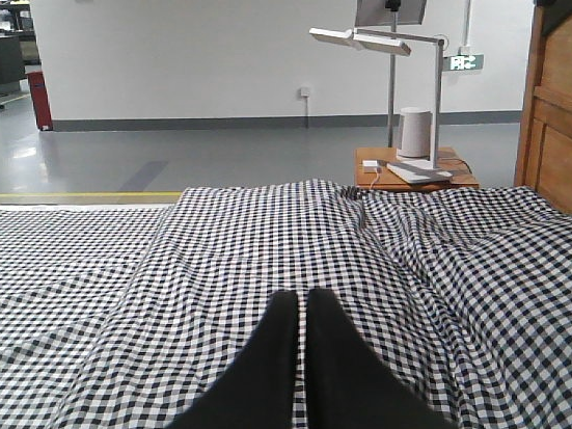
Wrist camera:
The spot at (3, 428) sits 760 millimetres from the camera.
The camera sees the spot at (485, 371) at a depth of 744 millimetres.
By my estimate, the spot at (216, 242) is 1134 millimetres from the camera.
The spot at (216, 242) and the spot at (34, 271) sit about 437 millimetres from each other.
Measured in 3D, the distance from the spot at (77, 211) to the spot at (323, 266) is 936 millimetres.
A straight line from the spot at (549, 3) to the spot at (3, 428) would be 1465 millimetres long.
